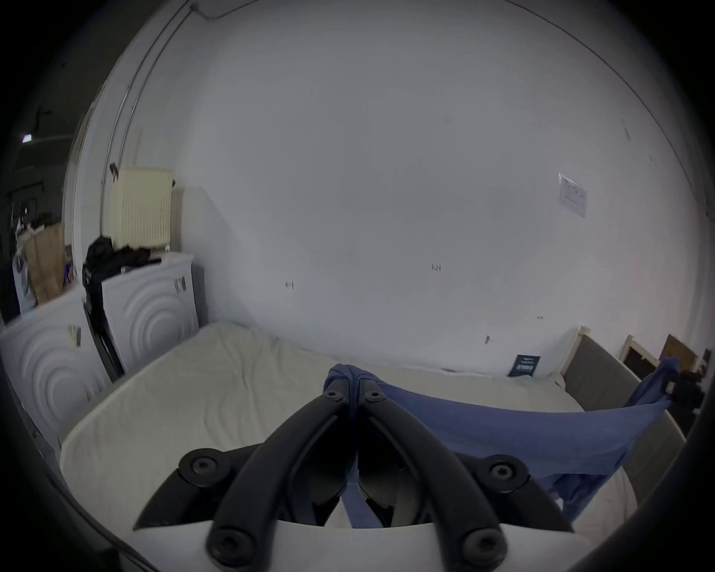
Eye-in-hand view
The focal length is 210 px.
Distance, the spot at column 408, row 230 to the spot at column 505, row 321, in m? Leave out the unit.
0.630
The spot at column 505, row 321 or the spot at column 412, row 129, farther from camera?
spot at column 505, row 321
How distant is the spot at column 517, row 185 from the spot at column 372, row 131, in m? Leave out the unit.
0.662
For the log: distance between the spot at column 210, row 159 and the spot at column 412, row 129, in m? Leave out the unit.
1.105
Order the spot at column 210, row 159 and the spot at column 372, row 131 by distance to the camera: which is closest?
spot at column 372, row 131
Please tell me the depth of the spot at column 343, row 268 as seen from the camera. Report lengths in m. Leave out the unit.
0.916
is the camera less than 0.5 m away from the spot at column 517, row 185
True or false?
False
